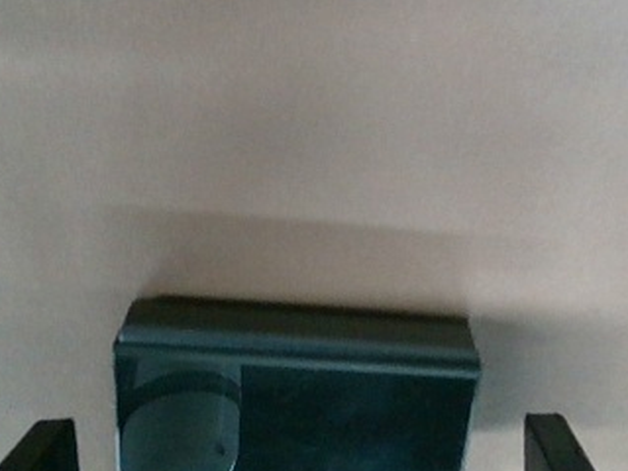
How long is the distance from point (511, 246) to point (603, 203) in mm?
20

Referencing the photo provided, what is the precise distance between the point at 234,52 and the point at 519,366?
88 millimetres

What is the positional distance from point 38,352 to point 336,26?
0.09 m

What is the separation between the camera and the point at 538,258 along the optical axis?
0.491 ft

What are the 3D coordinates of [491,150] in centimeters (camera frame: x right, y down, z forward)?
(3.3, -1.6, 14.0)

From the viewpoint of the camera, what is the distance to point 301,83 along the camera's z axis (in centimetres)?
13.5

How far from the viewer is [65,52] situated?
135mm

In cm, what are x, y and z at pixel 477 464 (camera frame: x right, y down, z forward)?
(3.7, 5.1, 17.4)

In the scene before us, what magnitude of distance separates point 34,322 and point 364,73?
0.09 m

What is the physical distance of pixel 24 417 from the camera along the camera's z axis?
0.17 m

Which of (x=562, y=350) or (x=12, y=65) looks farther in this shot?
(x=562, y=350)

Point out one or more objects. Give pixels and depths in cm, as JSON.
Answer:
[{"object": "phone", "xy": [293, 468], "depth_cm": 15.4}]

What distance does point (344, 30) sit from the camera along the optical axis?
0.13 metres

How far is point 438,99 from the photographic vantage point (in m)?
0.14

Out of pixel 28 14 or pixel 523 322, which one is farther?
pixel 523 322

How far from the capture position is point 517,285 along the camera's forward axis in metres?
0.15

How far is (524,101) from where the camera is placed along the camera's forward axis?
13.5cm
